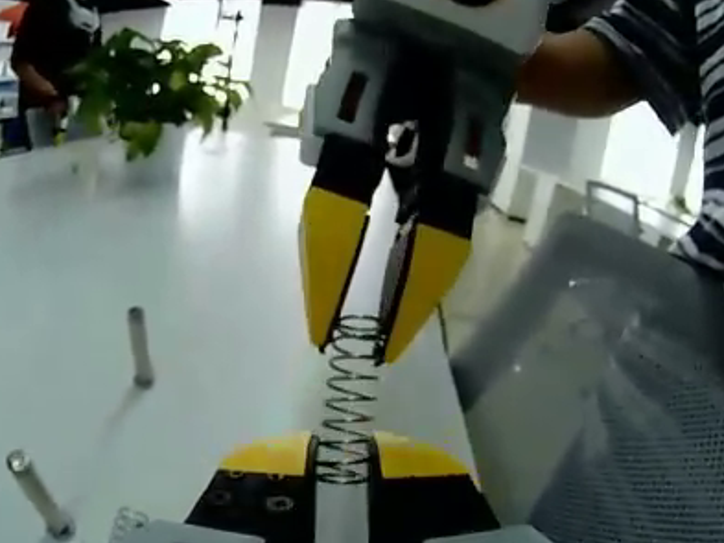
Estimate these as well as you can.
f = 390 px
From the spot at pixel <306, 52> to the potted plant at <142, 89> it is 4.461 meters.
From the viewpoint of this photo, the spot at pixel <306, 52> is 4.351 meters away.
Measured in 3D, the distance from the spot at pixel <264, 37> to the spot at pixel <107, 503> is 5.262 meters.
